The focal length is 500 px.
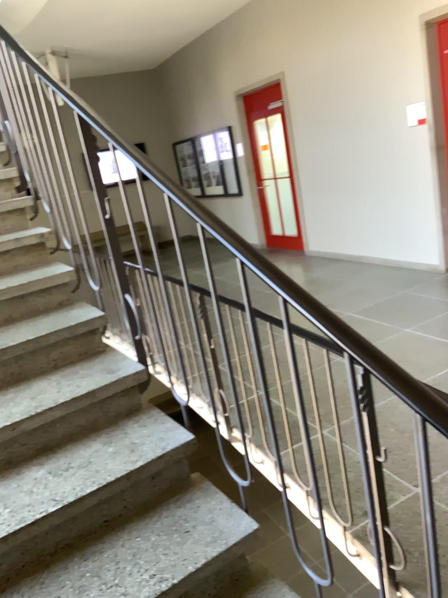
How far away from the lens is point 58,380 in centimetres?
184

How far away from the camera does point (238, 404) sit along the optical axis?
126 inches

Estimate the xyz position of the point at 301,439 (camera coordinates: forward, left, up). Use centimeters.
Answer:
(195, -30, -57)

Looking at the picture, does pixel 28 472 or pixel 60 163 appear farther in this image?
pixel 60 163

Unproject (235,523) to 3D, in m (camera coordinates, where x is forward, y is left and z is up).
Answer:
(1.39, -0.04, -0.64)

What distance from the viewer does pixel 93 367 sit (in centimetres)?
193

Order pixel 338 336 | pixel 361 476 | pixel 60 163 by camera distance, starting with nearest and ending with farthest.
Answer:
pixel 338 336, pixel 361 476, pixel 60 163

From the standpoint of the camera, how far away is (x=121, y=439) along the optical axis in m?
1.65

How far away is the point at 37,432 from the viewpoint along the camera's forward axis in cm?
165

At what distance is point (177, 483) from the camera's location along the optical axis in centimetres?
161

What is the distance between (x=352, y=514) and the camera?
6.49 ft

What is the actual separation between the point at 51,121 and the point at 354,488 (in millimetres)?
1876

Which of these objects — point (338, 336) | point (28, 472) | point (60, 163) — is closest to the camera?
point (338, 336)

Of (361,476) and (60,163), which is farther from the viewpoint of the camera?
(60,163)

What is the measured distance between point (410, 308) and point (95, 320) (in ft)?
10.3

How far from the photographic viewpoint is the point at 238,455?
3053 mm

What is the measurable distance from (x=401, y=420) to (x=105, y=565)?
1790 mm

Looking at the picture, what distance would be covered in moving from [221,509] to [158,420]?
0.41 m

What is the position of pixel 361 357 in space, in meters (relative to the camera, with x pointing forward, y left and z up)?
(0.94, -0.26, -0.12)

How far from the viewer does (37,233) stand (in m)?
2.49

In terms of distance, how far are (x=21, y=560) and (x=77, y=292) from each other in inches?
45.8

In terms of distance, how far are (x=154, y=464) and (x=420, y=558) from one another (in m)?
0.98
